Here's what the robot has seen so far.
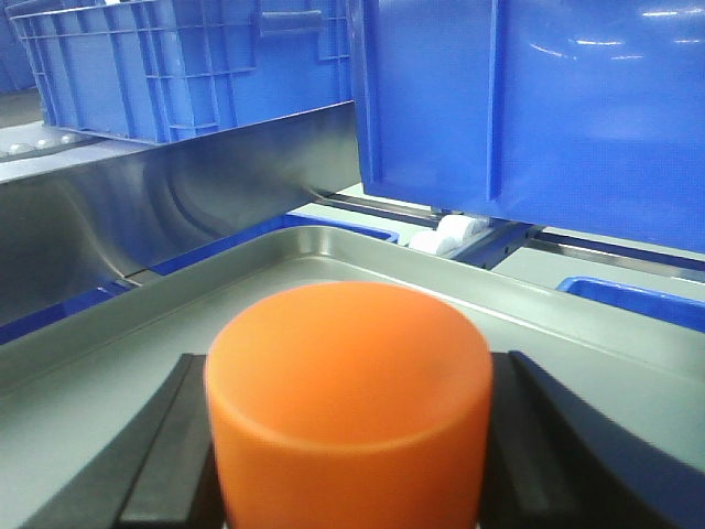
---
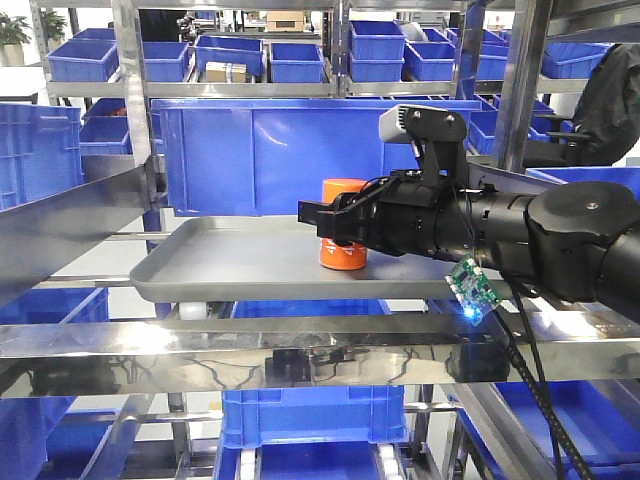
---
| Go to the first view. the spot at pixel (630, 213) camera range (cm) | 34.7 |
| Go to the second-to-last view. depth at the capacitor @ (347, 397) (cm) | 7.5 |
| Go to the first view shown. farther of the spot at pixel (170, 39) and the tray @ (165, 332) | spot at pixel (170, 39) |
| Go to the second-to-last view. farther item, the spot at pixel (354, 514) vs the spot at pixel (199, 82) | spot at pixel (199, 82) |
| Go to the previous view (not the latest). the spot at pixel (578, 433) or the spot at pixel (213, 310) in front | spot at pixel (578, 433) |
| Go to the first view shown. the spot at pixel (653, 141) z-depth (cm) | 32.4 |
